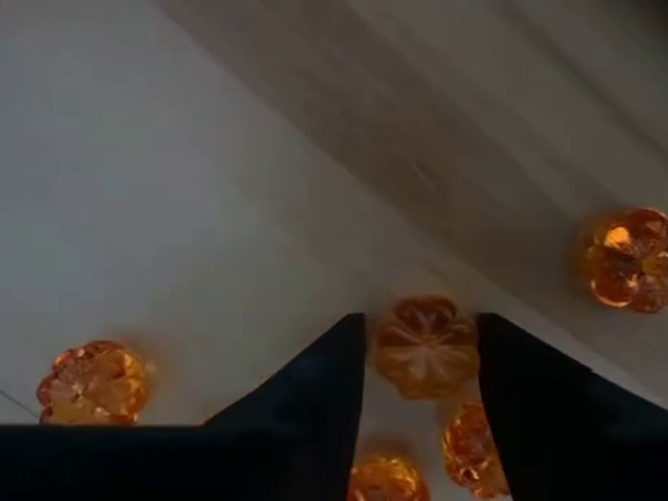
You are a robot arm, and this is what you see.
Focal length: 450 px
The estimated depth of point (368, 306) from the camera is 4.2 inches.
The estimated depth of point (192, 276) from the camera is 4.2 inches.
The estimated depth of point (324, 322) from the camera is 4.2 inches.
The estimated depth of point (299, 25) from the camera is 3.8 inches.
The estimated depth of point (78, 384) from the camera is 4.2 inches.
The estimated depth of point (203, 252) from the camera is 4.2 inches.
